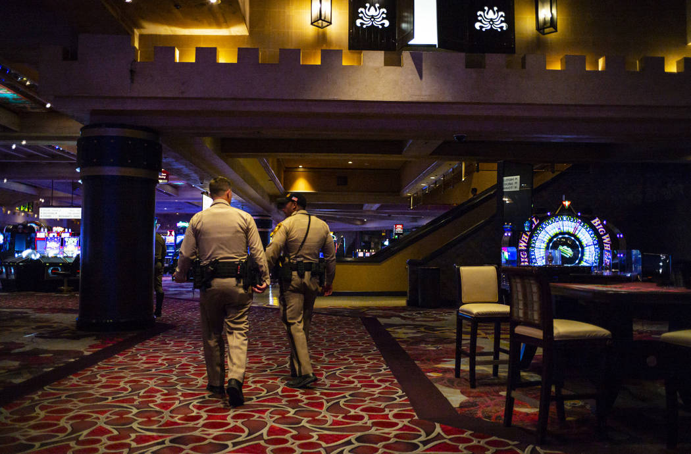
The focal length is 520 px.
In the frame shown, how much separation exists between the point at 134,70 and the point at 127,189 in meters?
1.59

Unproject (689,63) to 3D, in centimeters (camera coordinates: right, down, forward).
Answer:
(460, -219, 694)

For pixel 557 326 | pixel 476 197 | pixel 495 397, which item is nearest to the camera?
pixel 557 326

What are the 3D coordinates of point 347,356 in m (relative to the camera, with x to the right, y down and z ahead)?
(0.02, 1.38, 5.52)

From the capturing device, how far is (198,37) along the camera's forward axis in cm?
698

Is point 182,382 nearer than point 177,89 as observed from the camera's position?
Yes

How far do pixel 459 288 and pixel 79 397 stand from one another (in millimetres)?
3227

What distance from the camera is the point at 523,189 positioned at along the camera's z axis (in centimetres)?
1039

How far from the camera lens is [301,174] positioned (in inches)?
716

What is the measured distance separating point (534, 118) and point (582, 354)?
3.98m

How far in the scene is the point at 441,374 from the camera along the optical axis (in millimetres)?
4734

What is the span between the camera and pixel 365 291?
45.2 ft

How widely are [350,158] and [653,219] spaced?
6.74 meters

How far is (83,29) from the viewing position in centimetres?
630

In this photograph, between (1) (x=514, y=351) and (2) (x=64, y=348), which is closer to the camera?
(1) (x=514, y=351)

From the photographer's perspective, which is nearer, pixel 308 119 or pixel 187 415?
pixel 187 415

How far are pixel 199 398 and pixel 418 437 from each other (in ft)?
5.64

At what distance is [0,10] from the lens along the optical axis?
5648 millimetres

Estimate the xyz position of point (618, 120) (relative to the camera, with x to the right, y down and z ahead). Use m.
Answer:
(3.87, -1.51, 7.36)

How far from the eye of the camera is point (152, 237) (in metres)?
7.42

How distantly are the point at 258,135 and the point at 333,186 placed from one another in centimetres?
931

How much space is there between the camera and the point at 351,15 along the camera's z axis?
6.86m

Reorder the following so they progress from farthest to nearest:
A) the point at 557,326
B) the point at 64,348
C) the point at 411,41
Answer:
the point at 411,41 → the point at 64,348 → the point at 557,326
